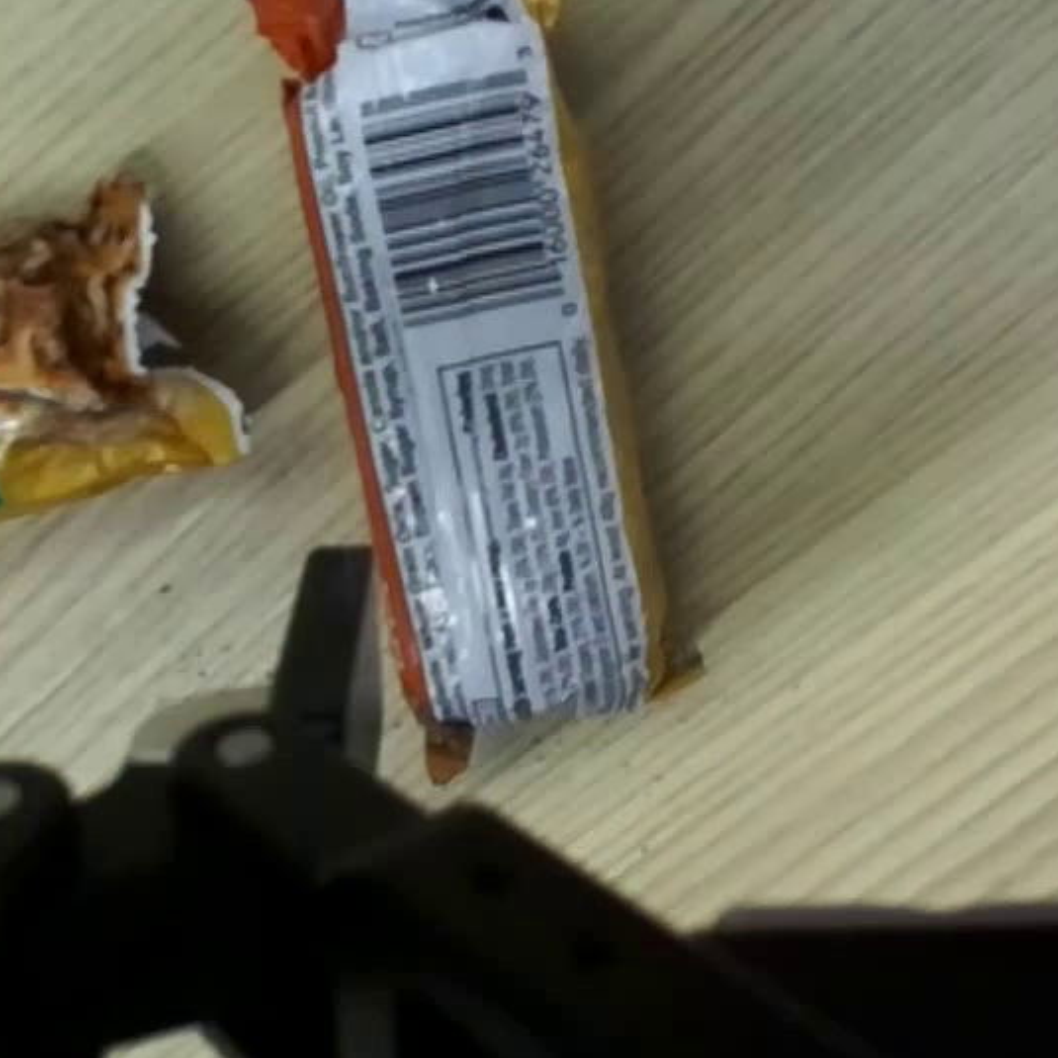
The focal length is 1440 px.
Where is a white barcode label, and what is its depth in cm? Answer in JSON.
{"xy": [485, 333], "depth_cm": 20.3}
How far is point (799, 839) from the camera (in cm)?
24.5
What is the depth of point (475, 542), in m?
0.209
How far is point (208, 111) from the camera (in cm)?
22.3
